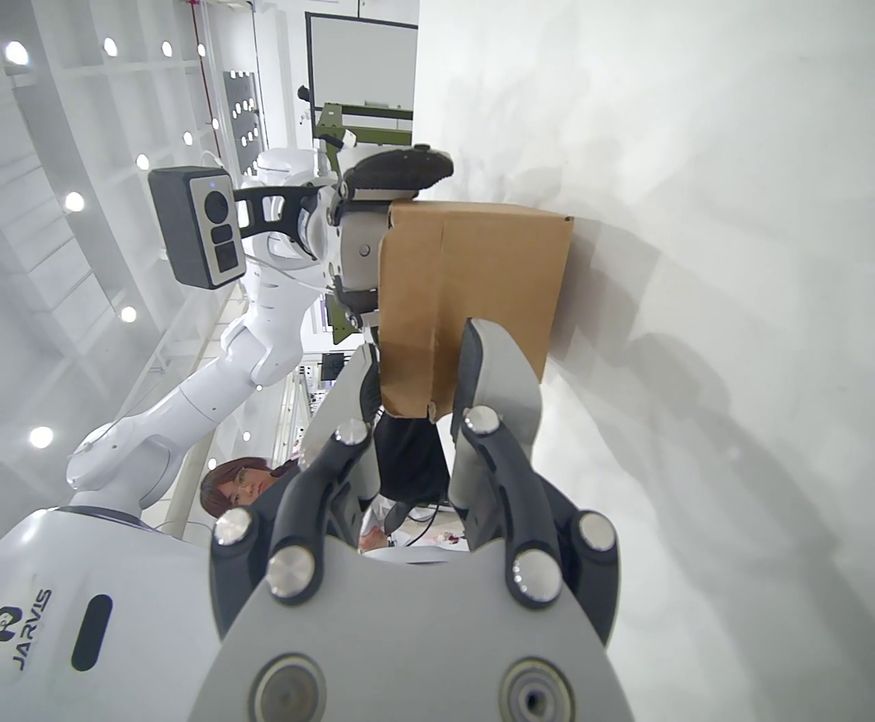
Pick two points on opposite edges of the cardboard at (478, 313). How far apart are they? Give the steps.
Physical size ≈ 7.8 cm
Edges: (380, 308), (554, 317)
Size in the image = √((554 − 380)² + (317 − 308)²) = 174 px
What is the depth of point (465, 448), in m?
0.089
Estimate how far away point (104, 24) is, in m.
3.434
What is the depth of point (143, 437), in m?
0.481
